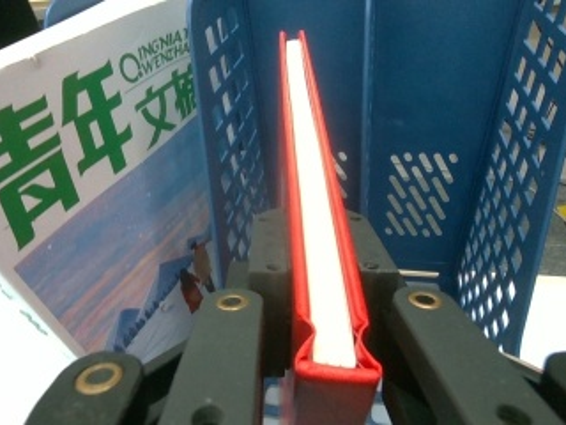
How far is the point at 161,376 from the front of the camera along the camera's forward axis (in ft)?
0.215

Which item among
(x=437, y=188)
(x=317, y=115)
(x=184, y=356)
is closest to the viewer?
(x=184, y=356)

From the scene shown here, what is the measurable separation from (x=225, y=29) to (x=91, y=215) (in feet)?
0.425

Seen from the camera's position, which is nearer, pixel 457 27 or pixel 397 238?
pixel 457 27

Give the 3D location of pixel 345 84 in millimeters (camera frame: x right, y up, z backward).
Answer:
(44, 89, -269)

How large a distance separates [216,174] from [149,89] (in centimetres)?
6.8

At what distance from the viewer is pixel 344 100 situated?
0.277 metres

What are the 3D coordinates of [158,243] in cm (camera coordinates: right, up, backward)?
(-8.2, -2.0, -24.9)

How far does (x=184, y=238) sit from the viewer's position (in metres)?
0.272

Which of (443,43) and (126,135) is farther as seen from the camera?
(443,43)

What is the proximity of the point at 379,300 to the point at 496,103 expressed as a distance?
22.8cm

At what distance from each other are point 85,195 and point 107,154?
0.025 meters

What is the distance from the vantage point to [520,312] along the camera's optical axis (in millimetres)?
199

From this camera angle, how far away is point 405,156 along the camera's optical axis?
0.299m

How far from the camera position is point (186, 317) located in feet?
0.938

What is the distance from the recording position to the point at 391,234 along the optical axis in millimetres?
353

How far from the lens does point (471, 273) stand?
0.300 meters

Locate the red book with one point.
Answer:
(321,220)
